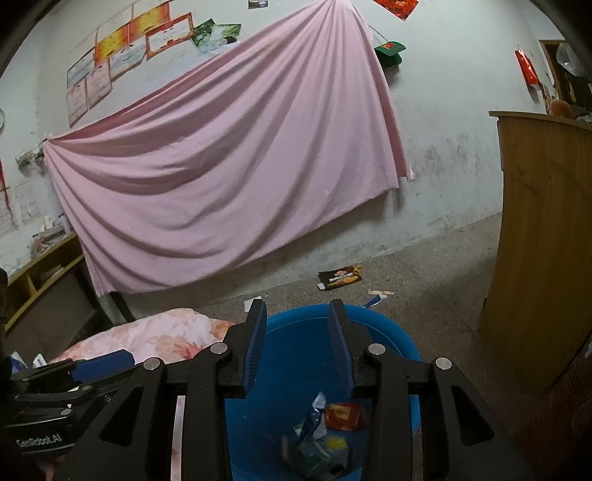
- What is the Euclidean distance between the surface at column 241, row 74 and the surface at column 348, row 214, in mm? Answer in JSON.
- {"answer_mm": 817}
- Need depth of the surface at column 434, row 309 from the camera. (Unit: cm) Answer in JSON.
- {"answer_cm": 75.4}
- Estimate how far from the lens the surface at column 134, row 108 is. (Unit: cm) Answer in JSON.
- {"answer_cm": 70.5}
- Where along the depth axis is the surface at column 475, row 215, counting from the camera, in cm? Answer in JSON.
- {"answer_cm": 114.2}
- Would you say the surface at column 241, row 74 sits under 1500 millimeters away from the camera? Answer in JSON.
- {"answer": true}
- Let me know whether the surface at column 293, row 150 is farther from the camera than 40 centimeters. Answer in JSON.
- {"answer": true}
